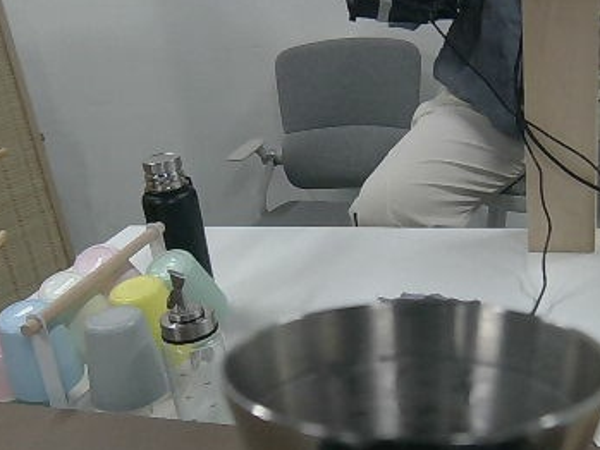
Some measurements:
The spot at <270, 294> is at a depth of 1.131 meters.
Between the spot at <346, 249> and the spot at <355, 95>, the one that comes first in depth is the spot at <346, 249>.
The camera depth at the spot at <561, 407> is 0.195 meters.
